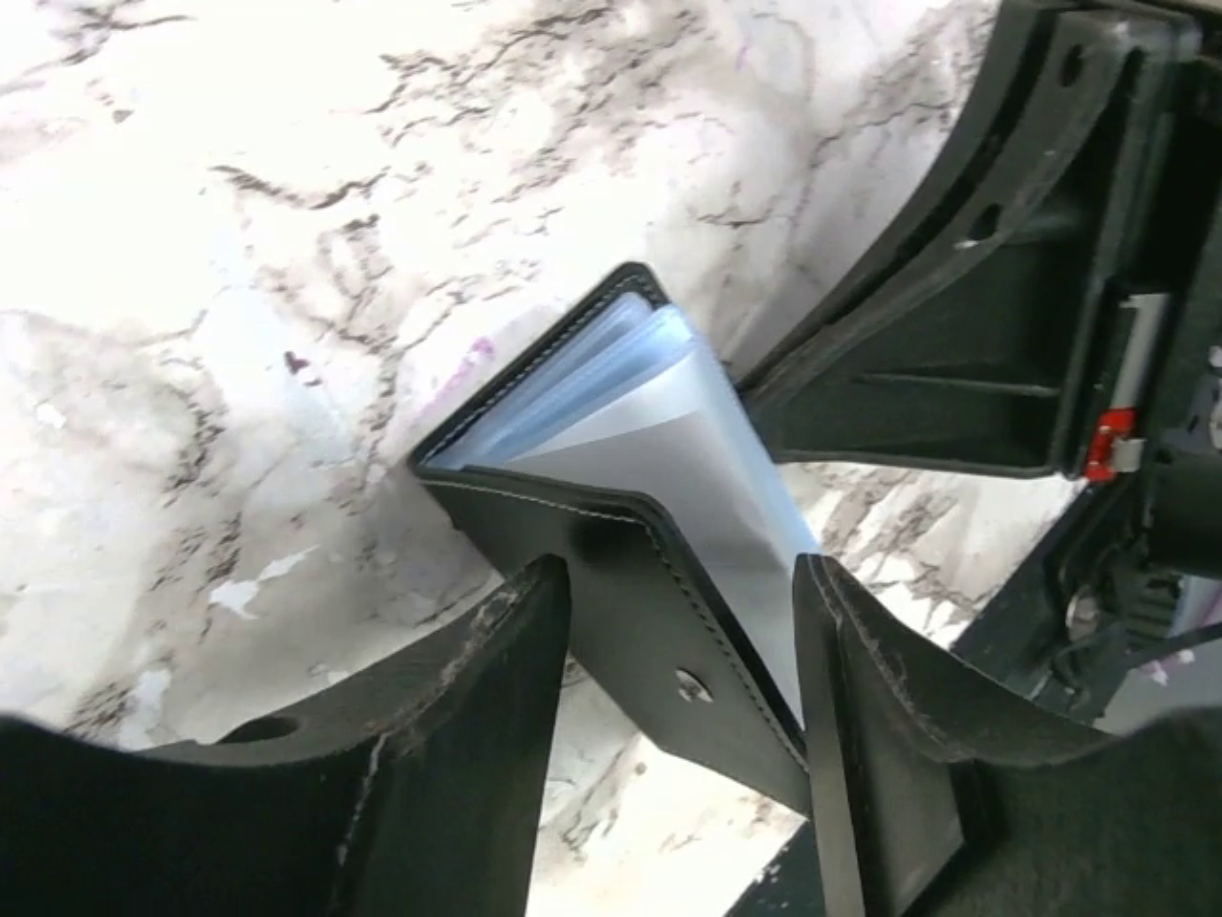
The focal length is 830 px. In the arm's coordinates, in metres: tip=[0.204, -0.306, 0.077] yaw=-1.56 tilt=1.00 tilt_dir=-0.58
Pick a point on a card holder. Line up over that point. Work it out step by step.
Card holder: at (665, 650)
Going straight down, the gripper lands at: (685, 573)
Offset right in the image ≈ 0.006 m (measured parallel to the ground, though from here the point appears left of the landing spot)
Offset up in the image ≈ -0.019 m
Image right, in the arm's axes = (cos(yaw), sin(yaw)) = (cos(-1.56), sin(-1.56)) = (0.011, -1.000)
Image up, in the arm's axes = (-sin(yaw), cos(yaw)) = (1.000, 0.011)
Move = offset right · image right + offset up · image up = 0.006 · (0.011, -1.000) + (-0.019) · (1.000, 0.011) = (-0.019, -0.006) m
Target = tip + move = (0.204, -0.306) + (-0.019, -0.006) = (0.185, -0.312) m
Length of the move = √((-0.019)² + (-0.006)²) = 0.01992 m
Already lined up (within 0.02 m)? 0.01992 < 0.02, so yes
